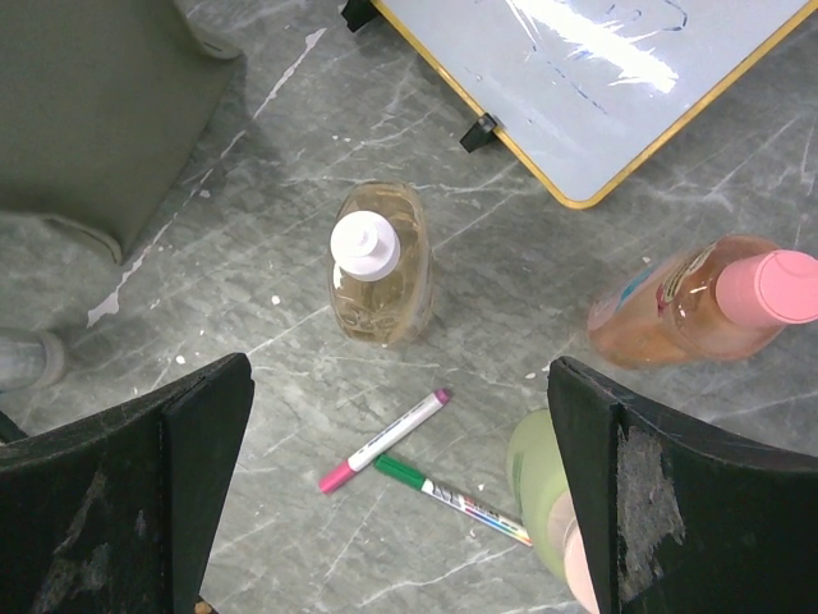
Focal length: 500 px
Along the gripper's pointing direction, the green marker located at 387,466 lies ahead of the fingertips by 2.7 in.
Relative to the jaws, the side-to-side position of the green marker located at 387,466 is 0.8 in left.
